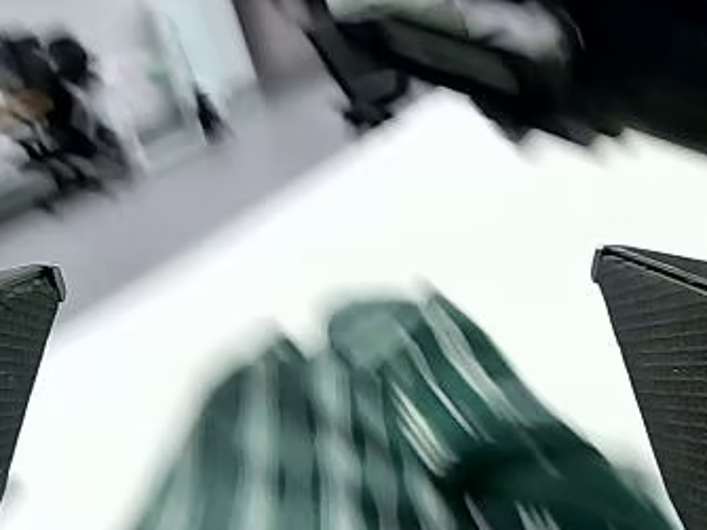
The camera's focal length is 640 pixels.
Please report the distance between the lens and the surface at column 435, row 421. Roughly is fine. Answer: 13 in
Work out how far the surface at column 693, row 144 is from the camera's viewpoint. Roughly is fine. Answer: 10 in
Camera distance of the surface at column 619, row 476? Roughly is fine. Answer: 11 in
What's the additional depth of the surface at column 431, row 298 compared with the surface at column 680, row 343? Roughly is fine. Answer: 15 in
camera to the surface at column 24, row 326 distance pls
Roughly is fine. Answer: 3 in
